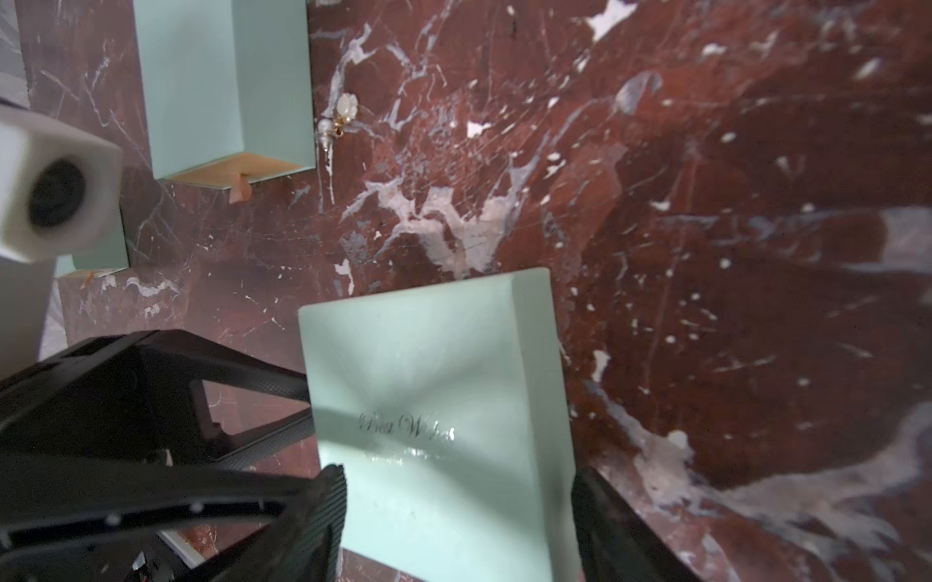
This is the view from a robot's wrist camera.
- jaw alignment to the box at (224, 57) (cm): left: 9.7, then up: 10.9
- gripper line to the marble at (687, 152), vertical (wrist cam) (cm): up: 8.0
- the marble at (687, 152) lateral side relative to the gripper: right
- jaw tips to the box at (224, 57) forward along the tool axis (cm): 9.8
